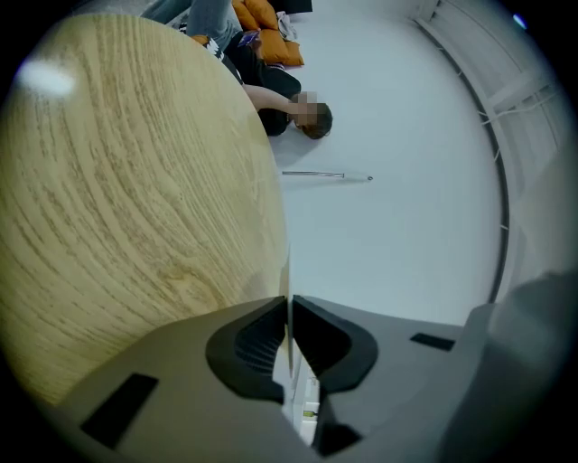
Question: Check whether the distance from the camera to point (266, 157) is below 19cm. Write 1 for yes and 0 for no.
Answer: 0

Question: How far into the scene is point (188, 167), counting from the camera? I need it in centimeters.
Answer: Estimated at 8.6cm.

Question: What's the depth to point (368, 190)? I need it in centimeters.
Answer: 68.3cm, roughly.

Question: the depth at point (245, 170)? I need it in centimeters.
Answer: I'd estimate 18.1cm.

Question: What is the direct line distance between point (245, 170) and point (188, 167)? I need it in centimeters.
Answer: The distance is about 10.4cm.

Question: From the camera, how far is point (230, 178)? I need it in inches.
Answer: Roughly 5.7in.

